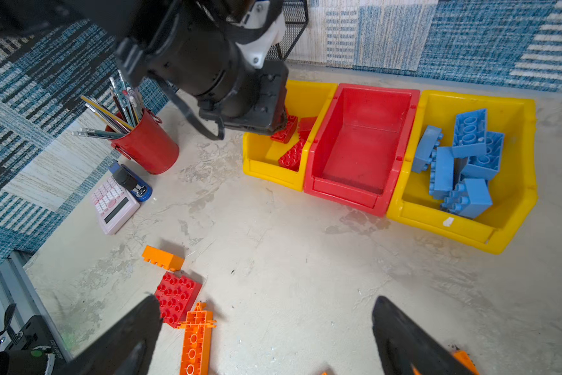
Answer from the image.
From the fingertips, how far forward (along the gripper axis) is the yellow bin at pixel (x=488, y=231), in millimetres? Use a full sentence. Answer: Moving straight along its axis, the tool tip reaches the level of the yellow bin at pixel (x=488, y=231) after 141 millimetres.
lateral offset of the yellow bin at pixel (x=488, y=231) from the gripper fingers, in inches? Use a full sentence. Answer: The left-right offset of the yellow bin at pixel (x=488, y=231) with respect to the end effector is 10.0 inches to the right.
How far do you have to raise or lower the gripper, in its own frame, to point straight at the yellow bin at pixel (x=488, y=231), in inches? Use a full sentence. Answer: In gripper coordinates, the vertical correction needed to align with the yellow bin at pixel (x=488, y=231) is 2.4 inches down.
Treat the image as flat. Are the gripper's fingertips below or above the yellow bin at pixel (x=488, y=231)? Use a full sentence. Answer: In the image, the gripper's fingertips are below the yellow bin at pixel (x=488, y=231).
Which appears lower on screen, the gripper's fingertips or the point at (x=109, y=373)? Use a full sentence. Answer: The point at (x=109, y=373) is lower in the photo.
